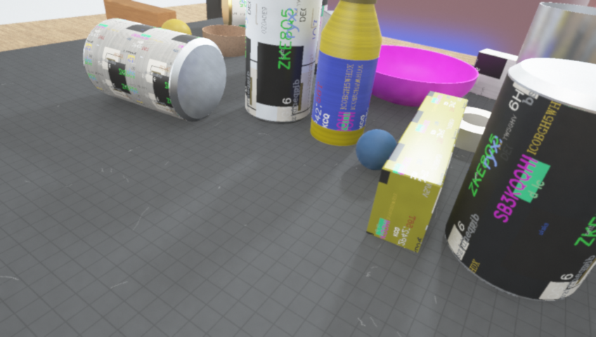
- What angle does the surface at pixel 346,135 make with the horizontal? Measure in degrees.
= 90
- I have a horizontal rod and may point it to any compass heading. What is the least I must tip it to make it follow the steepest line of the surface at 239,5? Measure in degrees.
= 79
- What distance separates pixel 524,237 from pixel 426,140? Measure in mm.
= 83
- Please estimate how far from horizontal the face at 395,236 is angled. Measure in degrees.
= 90
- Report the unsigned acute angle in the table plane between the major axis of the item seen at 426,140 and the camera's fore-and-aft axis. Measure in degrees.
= 24
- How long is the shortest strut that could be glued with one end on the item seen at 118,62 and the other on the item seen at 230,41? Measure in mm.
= 137
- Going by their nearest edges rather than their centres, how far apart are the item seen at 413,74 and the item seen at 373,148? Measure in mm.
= 98
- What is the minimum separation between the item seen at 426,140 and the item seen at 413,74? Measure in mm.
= 46
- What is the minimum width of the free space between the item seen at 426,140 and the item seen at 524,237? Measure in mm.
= 11
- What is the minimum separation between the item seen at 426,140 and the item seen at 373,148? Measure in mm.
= 4
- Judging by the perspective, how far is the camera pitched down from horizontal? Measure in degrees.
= 33
